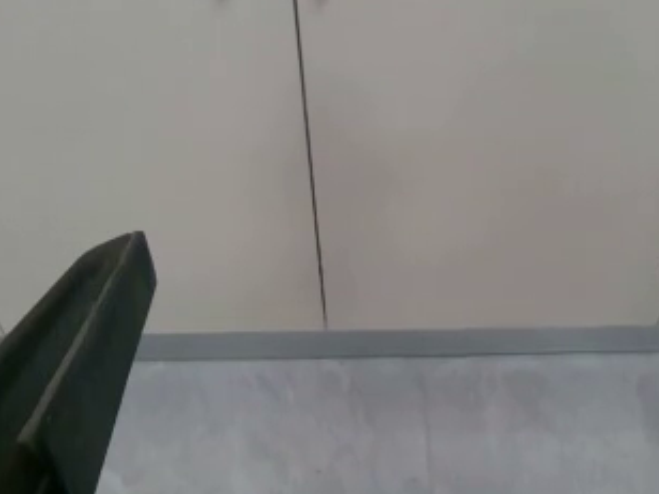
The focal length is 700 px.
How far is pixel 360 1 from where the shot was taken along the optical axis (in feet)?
2.034

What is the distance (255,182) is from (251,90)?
0.107 m

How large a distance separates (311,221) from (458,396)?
34.7cm

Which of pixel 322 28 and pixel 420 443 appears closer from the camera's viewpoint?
pixel 322 28

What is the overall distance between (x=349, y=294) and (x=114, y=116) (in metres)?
0.339

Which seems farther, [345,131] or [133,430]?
[133,430]

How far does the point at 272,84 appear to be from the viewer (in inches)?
26.53

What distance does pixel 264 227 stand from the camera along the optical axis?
787 mm

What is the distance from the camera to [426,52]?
649mm

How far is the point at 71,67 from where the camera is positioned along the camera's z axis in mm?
665

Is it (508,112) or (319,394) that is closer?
(508,112)

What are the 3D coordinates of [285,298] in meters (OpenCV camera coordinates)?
(-0.053, 0.064, 0.861)

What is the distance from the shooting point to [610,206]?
0.758 m

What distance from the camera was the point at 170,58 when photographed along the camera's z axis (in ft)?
2.158

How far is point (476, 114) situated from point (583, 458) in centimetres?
47.1

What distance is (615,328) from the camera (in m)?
0.951

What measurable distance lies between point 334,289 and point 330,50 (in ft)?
1.015

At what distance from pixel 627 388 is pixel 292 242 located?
1.681ft

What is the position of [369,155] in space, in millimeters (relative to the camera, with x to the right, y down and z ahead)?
(41, -95, 724)

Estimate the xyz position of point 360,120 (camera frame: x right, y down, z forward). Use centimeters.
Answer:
(3.1, -12.5, 69.8)

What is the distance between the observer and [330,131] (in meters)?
0.706
